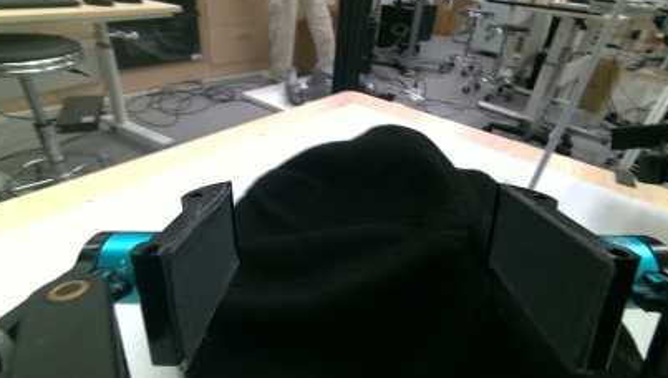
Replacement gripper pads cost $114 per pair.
Query: Where along the depth axis is the surface at (433,232), counting from the camera, in m? No need to be exact. Digits only.
Result: 0.14
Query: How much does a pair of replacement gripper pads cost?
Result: $114
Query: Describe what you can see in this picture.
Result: A heap of black fabric lies on a white table between two dark gripper jaws, with stools, desks, cables and a person's legs in the room behind.
Query: Tell me which of the dark fabric @ (375,239) and the surface at (136,133) sits nearer to the lens.
Result: dark fabric @ (375,239)
Query: Tell me which of the surface at (108,242) and the surface at (300,120) sits nearer to the lens.
Result: surface at (108,242)
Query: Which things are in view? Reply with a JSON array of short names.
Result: ["black fabric", "gripper jaws", "white table with wooden edge", "stools", "desks", "cables", "person's legs"]
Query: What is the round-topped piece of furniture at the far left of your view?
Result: A stool with a black seat
